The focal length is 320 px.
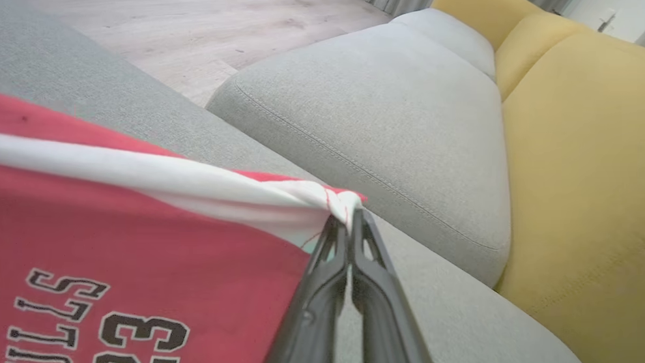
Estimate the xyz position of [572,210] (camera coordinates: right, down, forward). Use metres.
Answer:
(0.378, 0.044, 0.453)

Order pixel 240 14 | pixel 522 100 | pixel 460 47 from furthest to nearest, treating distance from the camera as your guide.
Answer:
pixel 240 14, pixel 460 47, pixel 522 100

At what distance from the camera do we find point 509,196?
0.602 metres

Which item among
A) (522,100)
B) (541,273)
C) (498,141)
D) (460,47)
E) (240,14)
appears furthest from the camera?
(240,14)

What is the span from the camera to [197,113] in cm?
37.5

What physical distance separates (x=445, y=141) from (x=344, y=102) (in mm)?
211

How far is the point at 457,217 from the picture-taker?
0.472 m

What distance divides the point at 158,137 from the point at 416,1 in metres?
3.468

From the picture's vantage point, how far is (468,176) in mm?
550

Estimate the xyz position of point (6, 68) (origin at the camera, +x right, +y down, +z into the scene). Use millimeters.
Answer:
(-278, -100, 292)

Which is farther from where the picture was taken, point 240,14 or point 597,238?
point 240,14

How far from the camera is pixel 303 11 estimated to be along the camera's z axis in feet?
7.008

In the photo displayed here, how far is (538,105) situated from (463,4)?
177.2 cm

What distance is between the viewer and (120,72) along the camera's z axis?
0.372 m

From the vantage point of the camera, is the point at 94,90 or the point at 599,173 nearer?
the point at 94,90

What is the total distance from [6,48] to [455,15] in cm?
259.9

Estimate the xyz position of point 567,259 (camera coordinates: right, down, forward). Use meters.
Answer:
(0.343, 0.108, 0.416)

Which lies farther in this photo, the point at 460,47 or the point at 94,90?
the point at 460,47

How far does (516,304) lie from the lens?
462 millimetres

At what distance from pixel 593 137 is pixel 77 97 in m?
0.727

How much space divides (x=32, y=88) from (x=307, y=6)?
2287 millimetres

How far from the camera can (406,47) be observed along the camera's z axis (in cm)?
97.0

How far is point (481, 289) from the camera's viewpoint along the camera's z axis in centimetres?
35.5
